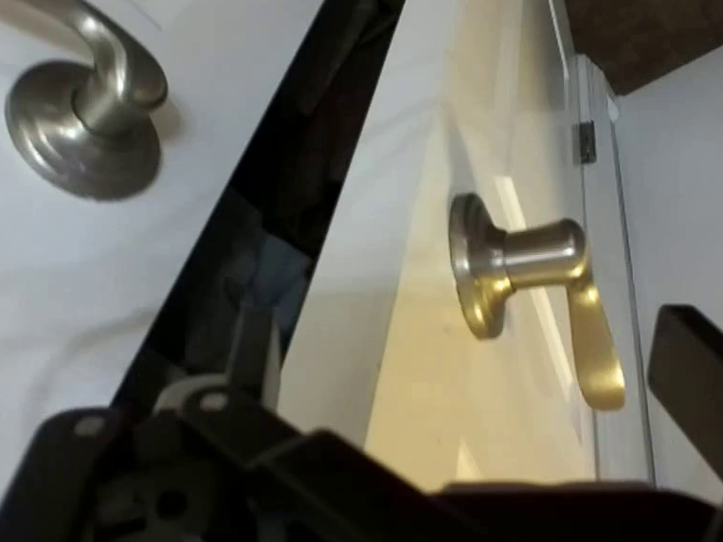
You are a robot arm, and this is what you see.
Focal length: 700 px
Operator: Say the depth of pixel column 108, row 444. (in cm) Digits only.
Robot: 10.1
Operator: What is the direct line distance between pixel column 42, row 205 and pixel column 55, row 520 in cm? Digits only.
Robot: 20.7
Operator: Does the gap between the lens and pixel column 136, row 27 exceed 20 cm? Write 1 for yes and 0 for no.
Robot: 1
Operator: From this vantage point, how far off is pixel column 715, row 112 in cm? Digits only.
Robot: 104.2
